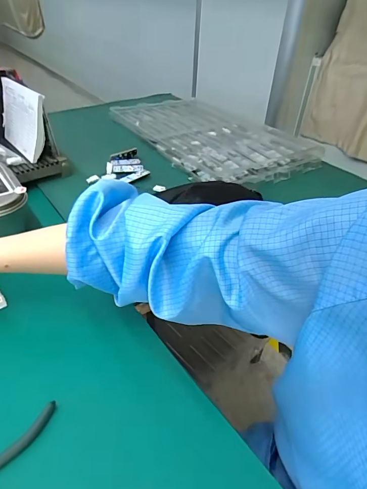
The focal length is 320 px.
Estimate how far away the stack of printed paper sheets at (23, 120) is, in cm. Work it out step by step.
Endpoints: (26, 86), (28, 161)
Physical span ≈ 15.9 cm
Apparent span = sqrt((28 - 26)^2 + (161 - 86)^2) = 75 px
Distance from the camera = focal length * physical span / apparent span = 320 * 15.9 / 75 = 67.8 cm
